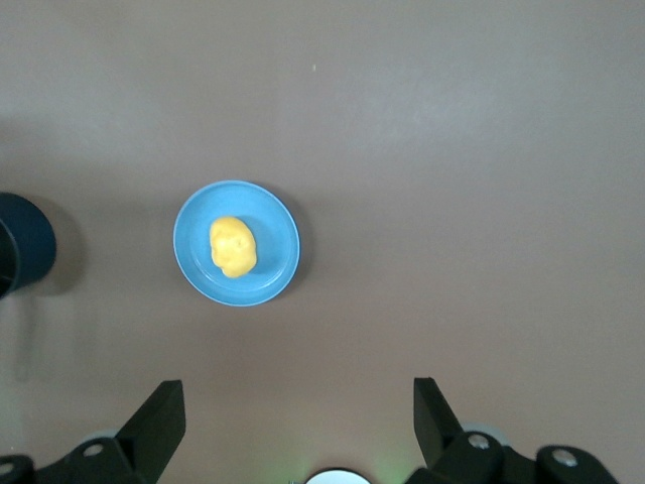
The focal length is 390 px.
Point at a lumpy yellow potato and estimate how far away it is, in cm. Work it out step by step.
Pixel: (234, 254)
Edge pixels: (230, 217), (236, 277)
Size in pixels = sqrt((236 - 230)**2 + (277 - 217)**2) = 60 px
Real size ~ 9.0 cm
Distance from the camera = focal length * real size / size in pixels = 390 * 9.0 / 60 = 58.5 cm
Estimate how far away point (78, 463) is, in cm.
9.8
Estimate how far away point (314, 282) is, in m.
0.620
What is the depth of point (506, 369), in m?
0.625
